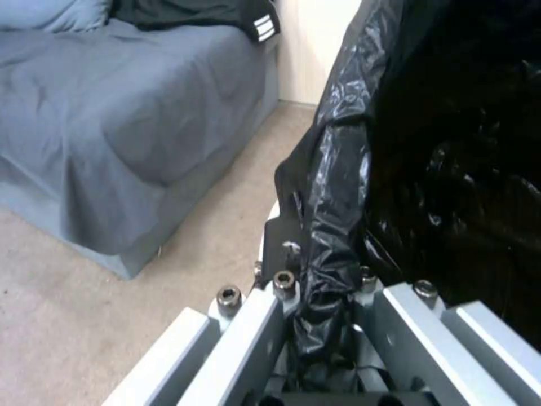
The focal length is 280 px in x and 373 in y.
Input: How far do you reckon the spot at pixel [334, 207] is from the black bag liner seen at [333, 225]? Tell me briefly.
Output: Close to 0.5 cm.
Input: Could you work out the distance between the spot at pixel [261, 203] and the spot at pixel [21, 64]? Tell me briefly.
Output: My estimate is 65.3 cm.
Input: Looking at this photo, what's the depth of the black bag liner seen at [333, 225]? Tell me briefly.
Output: Close to 10.0 cm.
